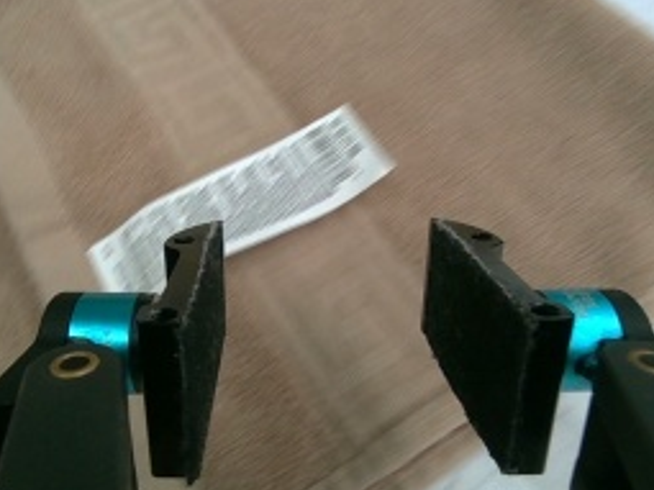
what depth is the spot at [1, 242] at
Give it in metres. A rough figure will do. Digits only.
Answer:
0.18
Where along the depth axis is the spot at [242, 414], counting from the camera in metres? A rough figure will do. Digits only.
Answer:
0.15
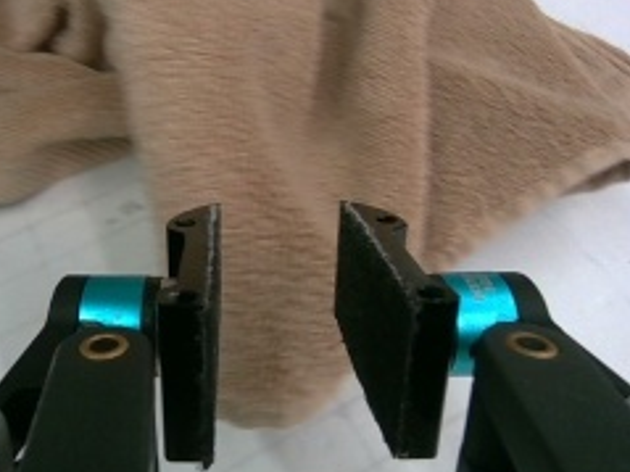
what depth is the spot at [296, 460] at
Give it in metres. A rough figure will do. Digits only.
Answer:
0.18
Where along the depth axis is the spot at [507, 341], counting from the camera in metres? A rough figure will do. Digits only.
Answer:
0.07
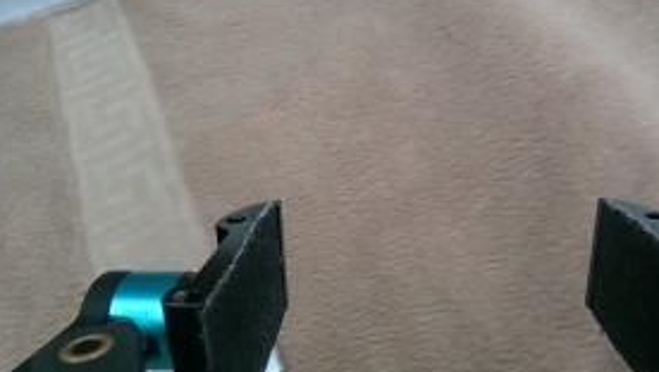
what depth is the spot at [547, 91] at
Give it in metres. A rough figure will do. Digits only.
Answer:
0.22
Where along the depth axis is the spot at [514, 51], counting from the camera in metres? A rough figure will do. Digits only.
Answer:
0.24
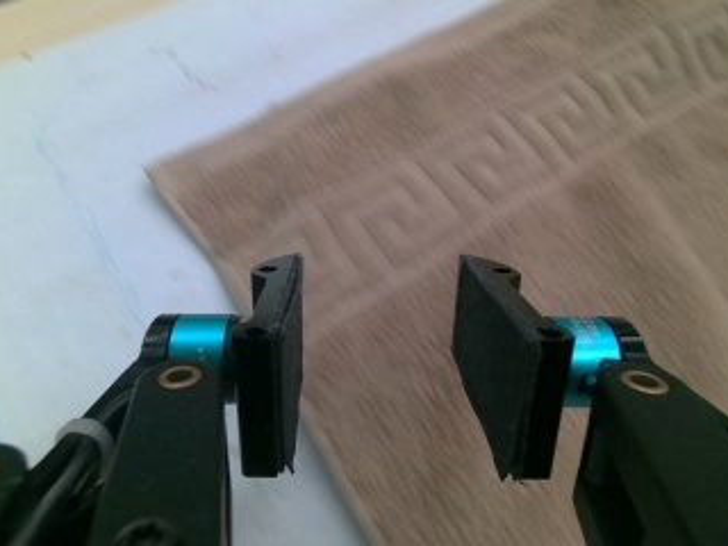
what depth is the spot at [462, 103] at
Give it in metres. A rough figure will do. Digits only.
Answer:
0.23
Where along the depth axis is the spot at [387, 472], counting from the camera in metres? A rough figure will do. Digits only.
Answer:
0.15
